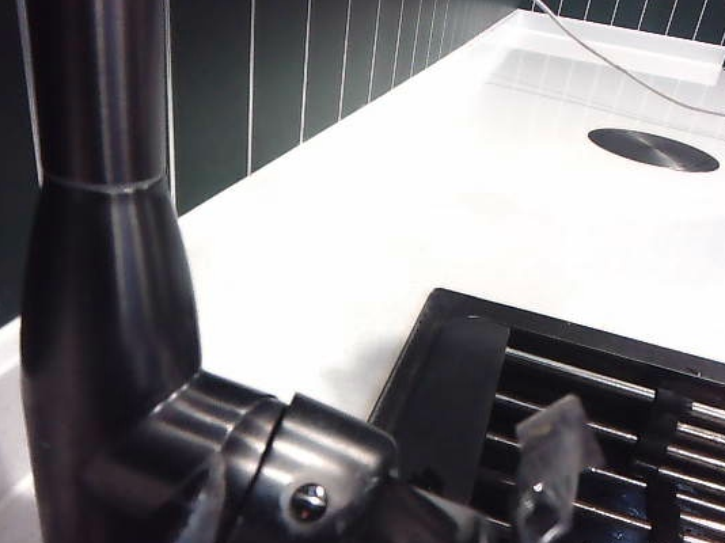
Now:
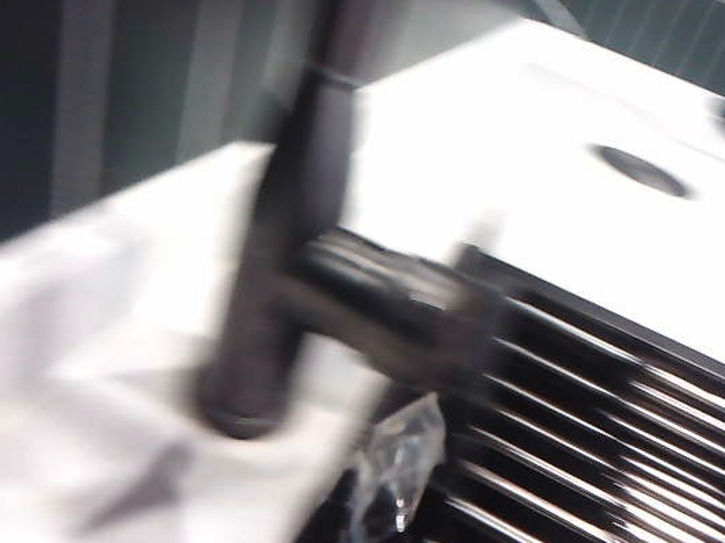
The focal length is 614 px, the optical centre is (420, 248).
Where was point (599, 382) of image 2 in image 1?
[632, 428]
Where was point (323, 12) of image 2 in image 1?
[39, 102]
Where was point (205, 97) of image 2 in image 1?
hidden
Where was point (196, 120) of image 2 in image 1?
hidden
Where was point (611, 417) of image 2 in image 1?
[655, 467]
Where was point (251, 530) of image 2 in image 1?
out of view
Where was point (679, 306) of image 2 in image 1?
[713, 307]
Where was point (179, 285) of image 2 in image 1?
hidden
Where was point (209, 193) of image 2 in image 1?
hidden
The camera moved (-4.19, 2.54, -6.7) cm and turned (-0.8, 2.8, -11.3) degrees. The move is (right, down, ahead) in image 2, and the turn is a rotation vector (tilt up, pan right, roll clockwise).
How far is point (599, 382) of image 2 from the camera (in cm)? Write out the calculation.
Same point in image 1: (632, 428)
Lens distortion: small
Corrected for the turn = (632, 428) rotated by (0.8, -2.8, 11.3) degrees = (561, 451)
Disparity in y = 451 - 382 = 69 px
Pixels from centre = 451 - 248 = 203 px
Depth = (focal length * move down - pixels from centre * move ahead) / disparity = (614 * 2.54 - 203 * (-6.7)) / 69 = (1559.56 - (-1360.1)) / 69 = 2919.66 / 69 = 42.3 cm
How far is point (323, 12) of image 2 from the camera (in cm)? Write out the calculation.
Same point in image 1: (39, 102)
Lens distortion: small
Corrected for the turn = (39, 102) rotated by (0.8, -2.8, 11.3) degrees = (33, 11)
Disparity in x = 33 - 323 = -290 px
Pixels from centre = 33 - 420 = -387 px
Depth = (focal length * move right - pixels from centre * move ahead) / disparity = (614 * (-4.19) - (-387) * (-6.7)) / (-290) = (-2572.66 - 2592.9) / (-290) = -5165.56 / (-290) = 17.8 cm
